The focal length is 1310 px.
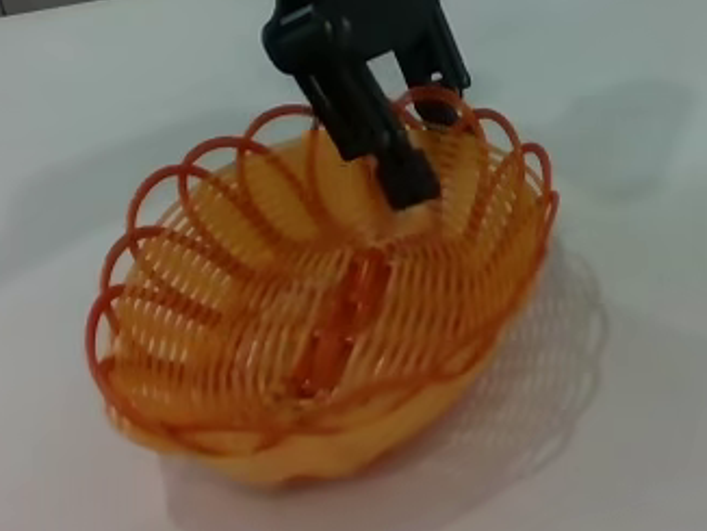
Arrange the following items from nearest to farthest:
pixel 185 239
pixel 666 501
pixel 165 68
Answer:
pixel 666 501, pixel 185 239, pixel 165 68

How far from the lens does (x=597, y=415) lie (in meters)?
0.42

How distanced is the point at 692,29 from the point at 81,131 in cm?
30.7

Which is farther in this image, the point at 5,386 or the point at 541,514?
the point at 5,386

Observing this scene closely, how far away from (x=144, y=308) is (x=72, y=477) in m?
0.06

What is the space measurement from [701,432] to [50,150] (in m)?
0.34

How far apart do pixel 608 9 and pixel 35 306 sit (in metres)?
0.35

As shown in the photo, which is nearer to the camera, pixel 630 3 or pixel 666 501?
pixel 666 501

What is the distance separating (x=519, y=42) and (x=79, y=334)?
28.9 cm

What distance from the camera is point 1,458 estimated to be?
17.10 inches

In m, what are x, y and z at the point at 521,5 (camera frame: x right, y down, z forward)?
(0.091, -0.142, 0.702)

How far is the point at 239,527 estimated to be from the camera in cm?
39.6

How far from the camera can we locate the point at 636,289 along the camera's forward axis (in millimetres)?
474

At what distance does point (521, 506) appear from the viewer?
15.39 inches

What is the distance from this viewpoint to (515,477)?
0.40 metres

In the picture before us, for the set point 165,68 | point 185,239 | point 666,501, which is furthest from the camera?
point 165,68

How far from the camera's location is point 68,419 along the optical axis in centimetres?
44.8

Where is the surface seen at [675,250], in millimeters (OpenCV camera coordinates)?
(122, -5, 492)

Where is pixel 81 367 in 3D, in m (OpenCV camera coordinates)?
(-0.094, 0.035, 0.470)

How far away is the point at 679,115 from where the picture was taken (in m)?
0.58

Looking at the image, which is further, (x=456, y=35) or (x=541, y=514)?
(x=456, y=35)

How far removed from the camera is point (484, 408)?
42.8 centimetres

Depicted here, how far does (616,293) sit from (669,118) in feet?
0.46
